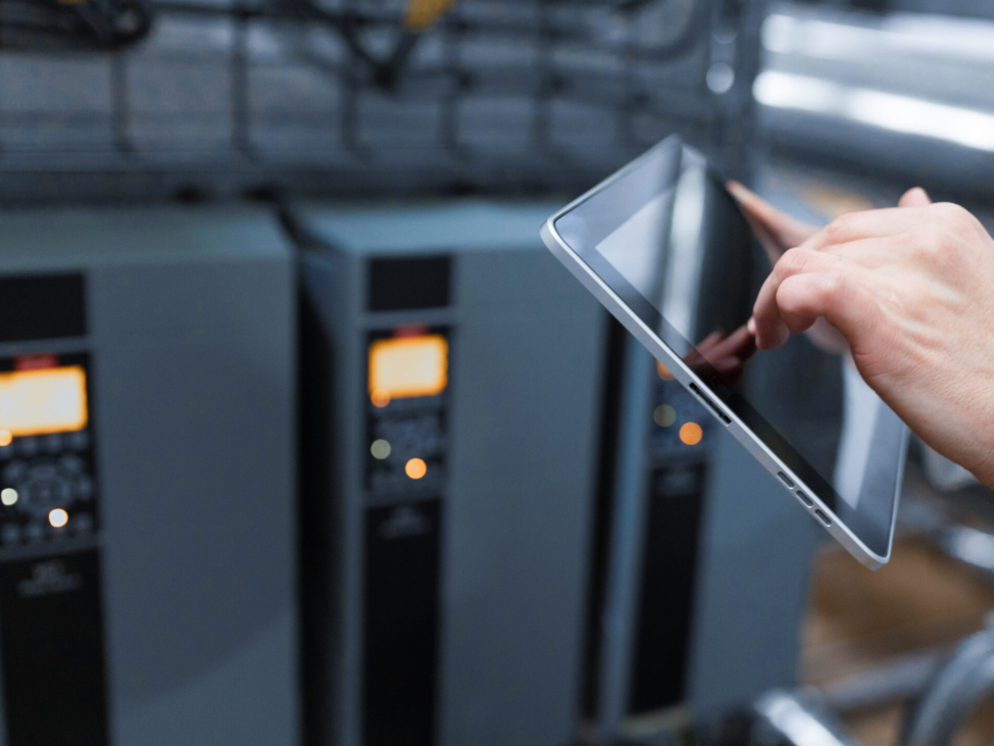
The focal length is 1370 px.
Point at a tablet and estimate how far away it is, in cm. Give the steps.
Location: (700, 307)
Edge pixels: (605, 184), (891, 546)
Size in pixels = √((891 − 605)² + (546 − 184)²) = 461 px
Real size ≈ 18.0 cm
Depth = focal length × real size / size in pixels = 1370 × 18.0 / 461 = 53.5 cm
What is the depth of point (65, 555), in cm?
75.3
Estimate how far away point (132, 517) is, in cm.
76.6
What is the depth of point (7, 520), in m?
0.731
